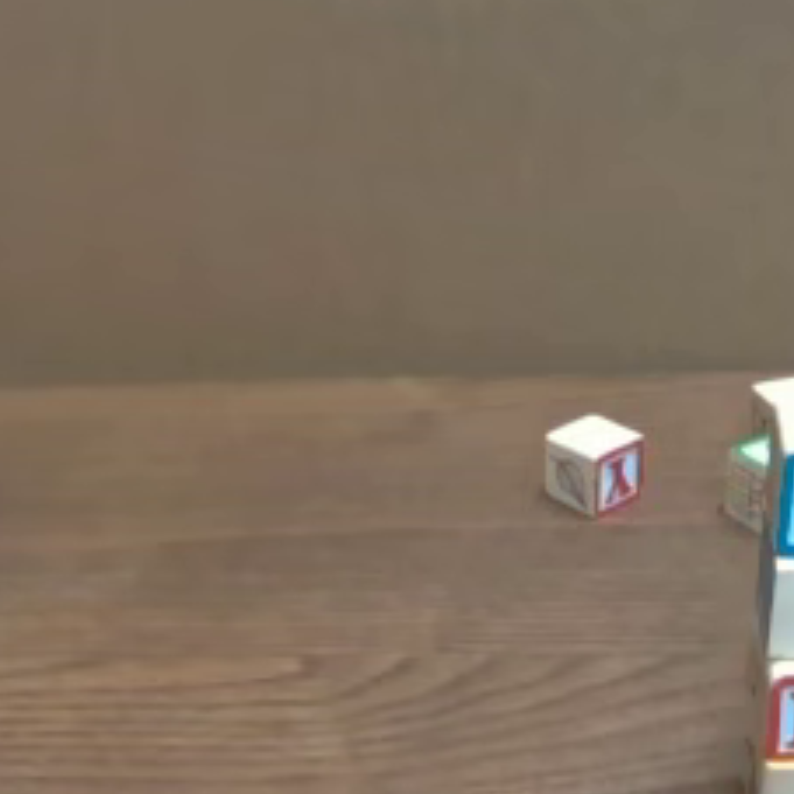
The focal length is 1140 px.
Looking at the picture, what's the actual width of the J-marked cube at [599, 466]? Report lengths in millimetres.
40 millimetres.
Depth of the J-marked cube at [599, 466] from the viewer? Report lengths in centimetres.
46.9 centimetres.
